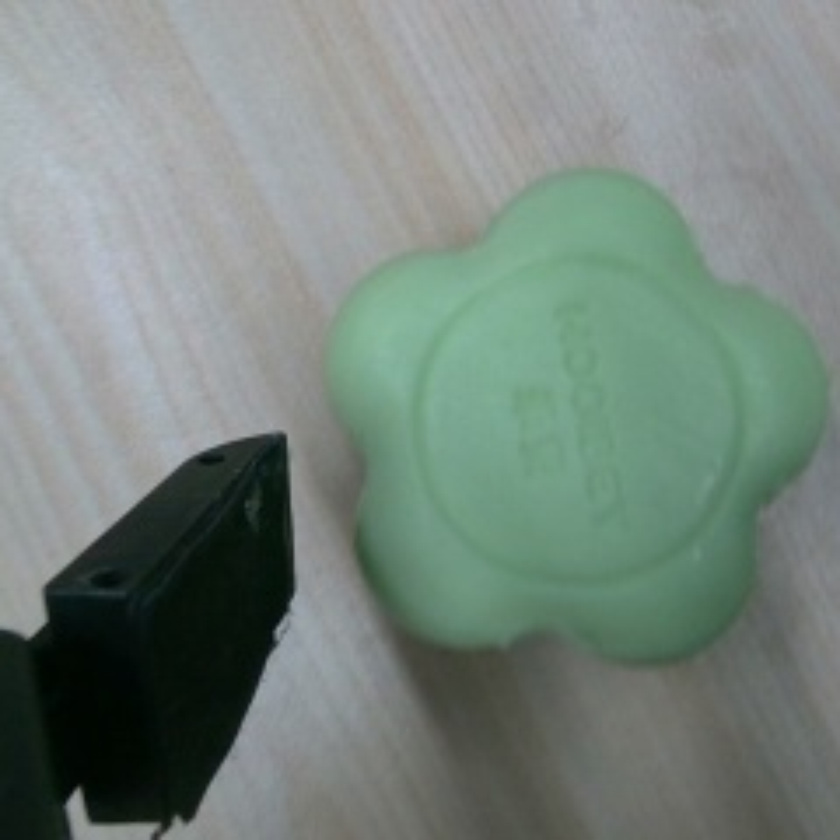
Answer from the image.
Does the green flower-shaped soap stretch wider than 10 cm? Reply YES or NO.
NO
